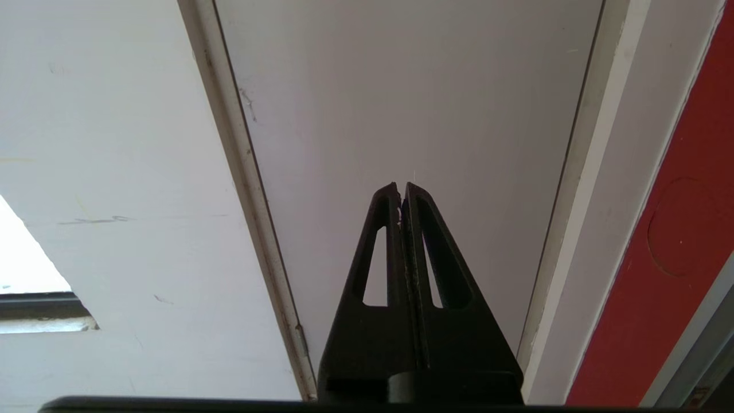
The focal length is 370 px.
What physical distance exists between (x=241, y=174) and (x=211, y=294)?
11.76 inches

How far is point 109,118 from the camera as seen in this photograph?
1.883ft

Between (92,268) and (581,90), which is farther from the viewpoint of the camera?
(92,268)

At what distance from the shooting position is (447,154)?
0.623 m

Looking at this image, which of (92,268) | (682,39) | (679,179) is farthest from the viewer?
(92,268)

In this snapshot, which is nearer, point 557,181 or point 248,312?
point 557,181

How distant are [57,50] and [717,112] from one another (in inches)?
34.94

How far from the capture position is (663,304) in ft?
1.912

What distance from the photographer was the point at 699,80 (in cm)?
49.2

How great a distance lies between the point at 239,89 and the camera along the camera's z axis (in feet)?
1.892

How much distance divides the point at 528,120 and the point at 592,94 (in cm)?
9.6

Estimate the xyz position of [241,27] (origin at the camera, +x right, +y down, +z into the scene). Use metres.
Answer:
(-0.182, -0.260, 0.526)

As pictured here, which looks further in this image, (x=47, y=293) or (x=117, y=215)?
(x=47, y=293)

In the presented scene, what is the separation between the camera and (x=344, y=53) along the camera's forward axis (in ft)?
1.775

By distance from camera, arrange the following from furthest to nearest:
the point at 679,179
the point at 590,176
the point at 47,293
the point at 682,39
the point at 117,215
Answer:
the point at 47,293, the point at 117,215, the point at 590,176, the point at 679,179, the point at 682,39

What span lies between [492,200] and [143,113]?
59.1 centimetres

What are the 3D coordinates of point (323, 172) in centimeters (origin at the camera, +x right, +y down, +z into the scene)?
(-8.0, -6.7, 65.2)

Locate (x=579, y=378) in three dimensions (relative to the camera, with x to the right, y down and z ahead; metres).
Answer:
(0.486, 0.389, 0.860)

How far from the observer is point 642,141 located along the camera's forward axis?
55.7 centimetres

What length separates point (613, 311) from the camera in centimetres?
71.2

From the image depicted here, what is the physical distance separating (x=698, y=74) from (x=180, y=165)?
76.8cm

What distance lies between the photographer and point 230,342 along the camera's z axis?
0.878 metres

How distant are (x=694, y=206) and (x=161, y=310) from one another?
0.988 meters
